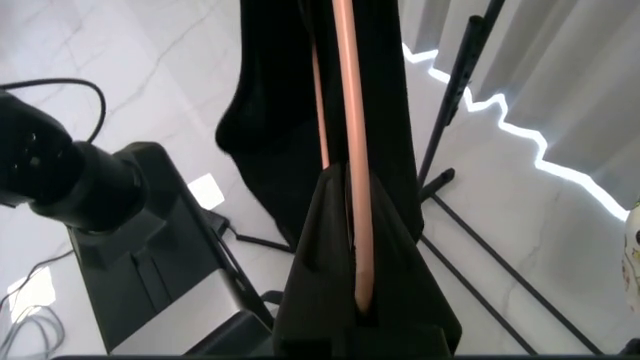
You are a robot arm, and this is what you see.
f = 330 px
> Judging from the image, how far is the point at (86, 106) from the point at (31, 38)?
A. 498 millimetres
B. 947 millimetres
B
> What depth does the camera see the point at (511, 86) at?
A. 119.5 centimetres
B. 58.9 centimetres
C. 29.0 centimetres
A
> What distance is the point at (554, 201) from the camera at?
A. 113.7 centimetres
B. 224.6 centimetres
A
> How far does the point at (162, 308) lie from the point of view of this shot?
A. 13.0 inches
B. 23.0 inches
A
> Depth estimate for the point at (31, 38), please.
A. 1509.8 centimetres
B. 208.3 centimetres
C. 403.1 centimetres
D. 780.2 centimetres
B
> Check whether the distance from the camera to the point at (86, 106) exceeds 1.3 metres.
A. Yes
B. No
A
